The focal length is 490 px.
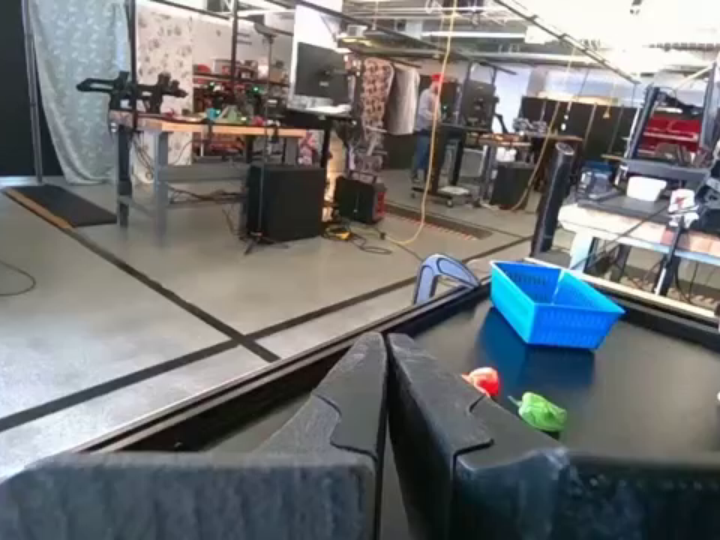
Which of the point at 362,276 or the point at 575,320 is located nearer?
the point at 575,320

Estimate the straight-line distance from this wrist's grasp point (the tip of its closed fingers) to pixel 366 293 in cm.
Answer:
286.0

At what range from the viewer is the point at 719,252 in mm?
1425

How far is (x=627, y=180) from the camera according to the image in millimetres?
1959

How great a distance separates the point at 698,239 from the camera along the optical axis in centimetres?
147.8

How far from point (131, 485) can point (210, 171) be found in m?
3.895

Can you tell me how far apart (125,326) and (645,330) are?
7.088 ft

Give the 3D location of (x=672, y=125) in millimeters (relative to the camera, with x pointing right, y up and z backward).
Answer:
(1466, 680, -2312)

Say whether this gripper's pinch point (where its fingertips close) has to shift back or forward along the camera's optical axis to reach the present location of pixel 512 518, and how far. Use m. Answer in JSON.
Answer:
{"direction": "back", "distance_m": 0.064}

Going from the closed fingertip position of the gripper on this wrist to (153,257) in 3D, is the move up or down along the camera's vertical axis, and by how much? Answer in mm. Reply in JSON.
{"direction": "up", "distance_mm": 103}

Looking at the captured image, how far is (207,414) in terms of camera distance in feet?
1.159

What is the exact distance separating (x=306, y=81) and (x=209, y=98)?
725 millimetres

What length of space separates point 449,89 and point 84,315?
4.014 m

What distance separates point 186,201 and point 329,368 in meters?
4.098

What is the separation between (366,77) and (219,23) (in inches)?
51.52

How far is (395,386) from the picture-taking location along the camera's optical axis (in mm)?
86

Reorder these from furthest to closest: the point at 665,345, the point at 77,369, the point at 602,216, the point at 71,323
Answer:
1. the point at 71,323
2. the point at 77,369
3. the point at 602,216
4. the point at 665,345

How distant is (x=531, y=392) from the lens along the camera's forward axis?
1.546ft

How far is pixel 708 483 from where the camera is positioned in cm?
3.5

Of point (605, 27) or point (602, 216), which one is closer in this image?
point (602, 216)

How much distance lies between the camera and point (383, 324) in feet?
1.783

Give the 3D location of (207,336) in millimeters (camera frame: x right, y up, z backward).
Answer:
(-707, -309, -2229)

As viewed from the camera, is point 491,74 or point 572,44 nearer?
point 572,44

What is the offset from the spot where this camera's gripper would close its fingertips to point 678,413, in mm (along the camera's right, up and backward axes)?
(298, -117, -359)

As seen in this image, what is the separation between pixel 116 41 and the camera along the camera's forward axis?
152.84 inches

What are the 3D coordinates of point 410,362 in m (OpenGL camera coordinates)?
(0.009, -0.017, -0.087)

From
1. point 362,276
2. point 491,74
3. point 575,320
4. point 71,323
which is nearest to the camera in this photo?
point 575,320
